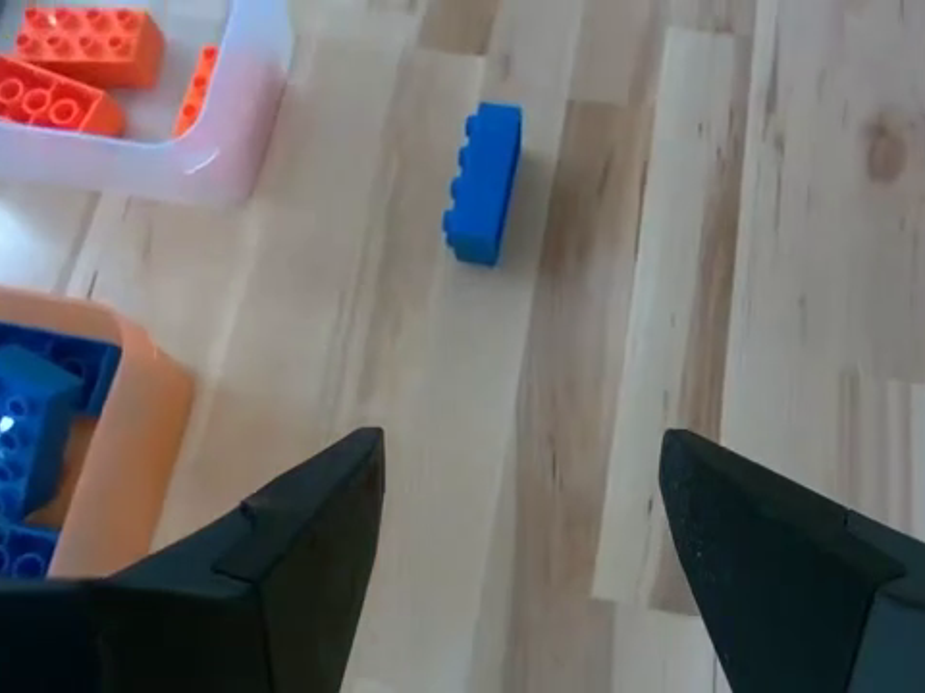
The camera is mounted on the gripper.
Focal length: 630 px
| remaining stroke from the gripper tips to the blue block at pixel [475, 220] (inches) | 6.8 |
| side offset from the gripper to the blue studded plastic brick at pixel [20, 387] (inches) | 7.3 left |
| TCP to the blue studded plastic brick at pixel [20, 387] along tool axis (inches) | 4.8 |
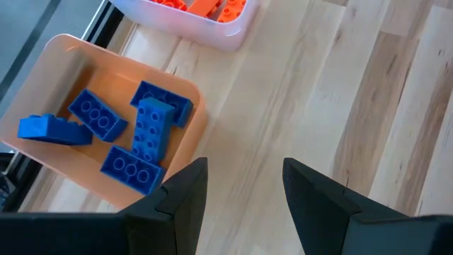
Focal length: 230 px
| remaining stroke from the gripper tips to the blue block at pixel [137, 173] (inches) | 4.7 |
| side offset from the gripper to the orange bin at pixel [76, 66] (inches) | 7.8 left |
| TCP to the blue studded plastic brick at pixel [104, 122] along tool axis (inches) | 6.1 |
